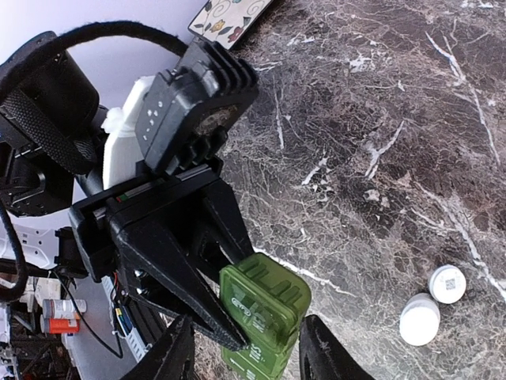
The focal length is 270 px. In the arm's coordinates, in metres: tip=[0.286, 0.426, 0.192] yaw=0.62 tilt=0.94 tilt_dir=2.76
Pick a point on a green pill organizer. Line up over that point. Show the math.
Green pill organizer: at (264, 296)
Spot straight below the gripper: (265, 323)
Offset right in the image ≈ 0.003 m
Offset up in the image ≈ 0.013 m
Image right, in the arm's axes = (cos(yaw), sin(yaw)) = (cos(0.62), sin(0.62)) = (0.814, 0.581)
Image up, in the arm's axes = (-sin(yaw), cos(yaw)) = (-0.581, 0.814)
Move = offset right * image right + offset up * image up = 0.003 * (0.814, 0.581) + 0.013 * (-0.581, 0.814) = (-0.005, 0.012) m
Target = tip + move = (0.286, 0.426) + (-0.005, 0.012) = (0.281, 0.438) m
Distance to move = sqrt((-0.005)^2 + 0.012^2) = 0.013 m
Lined up already (within 0.02 m)? 0.013 < 0.02, so yes
